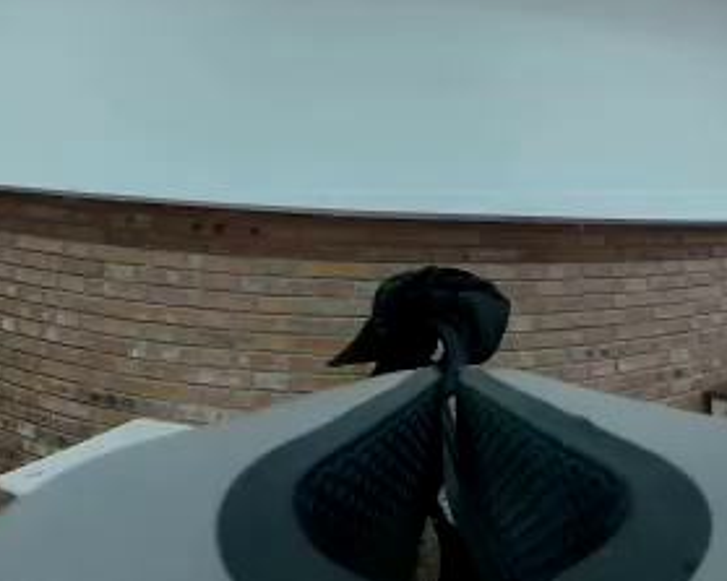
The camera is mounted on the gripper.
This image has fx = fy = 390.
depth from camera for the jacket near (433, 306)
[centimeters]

75.4 cm

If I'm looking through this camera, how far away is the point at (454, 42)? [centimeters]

114.9 cm

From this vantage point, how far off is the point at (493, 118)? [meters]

1.145 m

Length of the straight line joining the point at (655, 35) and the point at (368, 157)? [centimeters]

139.1 cm

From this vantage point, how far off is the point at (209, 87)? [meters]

1.154 m

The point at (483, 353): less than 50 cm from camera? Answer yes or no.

No

